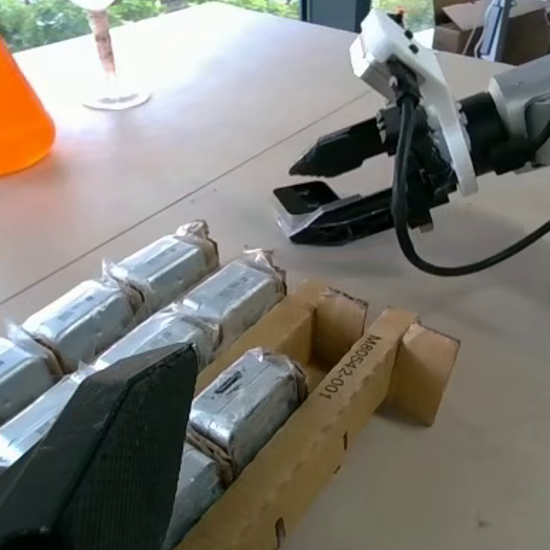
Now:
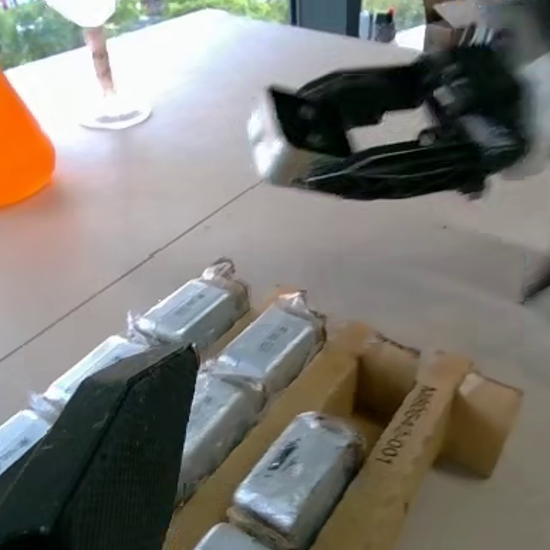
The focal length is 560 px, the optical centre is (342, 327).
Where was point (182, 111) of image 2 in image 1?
[180, 95]
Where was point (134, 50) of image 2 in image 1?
[141, 38]
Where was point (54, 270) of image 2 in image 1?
[46, 233]
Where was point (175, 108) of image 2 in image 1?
[174, 93]
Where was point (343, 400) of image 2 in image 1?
[298, 348]
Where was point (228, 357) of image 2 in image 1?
[190, 301]
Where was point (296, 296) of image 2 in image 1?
[258, 252]
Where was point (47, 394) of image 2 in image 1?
[25, 325]
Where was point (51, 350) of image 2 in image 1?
[37, 301]
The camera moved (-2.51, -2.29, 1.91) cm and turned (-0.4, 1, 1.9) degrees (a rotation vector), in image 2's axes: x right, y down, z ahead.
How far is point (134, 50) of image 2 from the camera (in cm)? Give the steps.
Same point in image 1: (141, 38)
Lens distortion: too large to triangulate
Depth by eye ~ 65.3 cm
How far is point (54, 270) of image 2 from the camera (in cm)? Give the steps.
Same point in image 1: (46, 233)
Lens distortion: small
With the camera's turn undone = (46, 233) rotated by (0.4, -1, -1.9) degrees = (30, 238)
Parallax in y = 238 - 270 = -32 px
Pixels from centre = 238 - 327 = -89 px
Depth = (focal length * move down - pixels from centre * move ahead) / parallax = (560 * (-2.29) - (-89) * 1.91) / (-32) = (-1282.4 - (-169.99)) / (-32) = -1112.41 / (-32) = 34.8 cm
